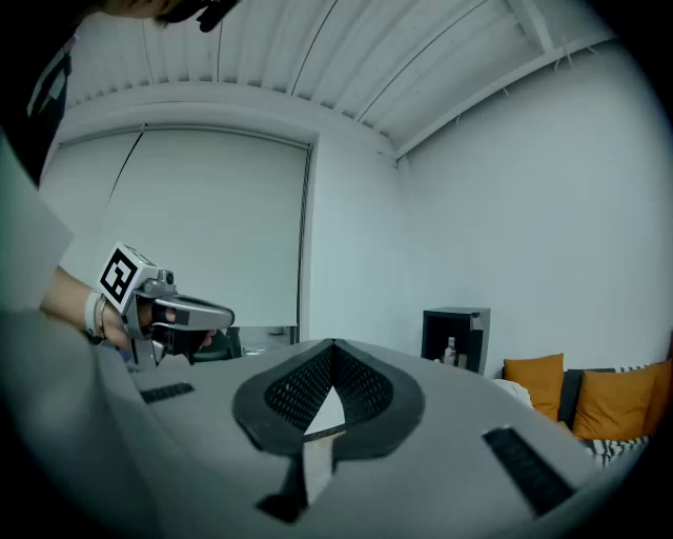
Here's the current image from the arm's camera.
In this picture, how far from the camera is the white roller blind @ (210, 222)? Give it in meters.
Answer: Close to 0.95 meters.
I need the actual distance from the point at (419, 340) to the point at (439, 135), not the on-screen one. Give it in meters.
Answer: roughly 2.08 meters
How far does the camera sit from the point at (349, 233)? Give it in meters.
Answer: About 1.23 meters.
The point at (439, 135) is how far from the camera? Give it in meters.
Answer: It's 1.22 meters away.
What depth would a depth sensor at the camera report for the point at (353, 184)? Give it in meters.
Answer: The camera is 1.33 meters from the point at (353, 184).
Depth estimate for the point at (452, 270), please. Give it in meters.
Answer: It's 1.16 meters away.
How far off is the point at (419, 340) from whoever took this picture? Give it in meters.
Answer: 1.29 meters from the camera.
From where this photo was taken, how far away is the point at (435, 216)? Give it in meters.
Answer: Roughly 1.32 meters.
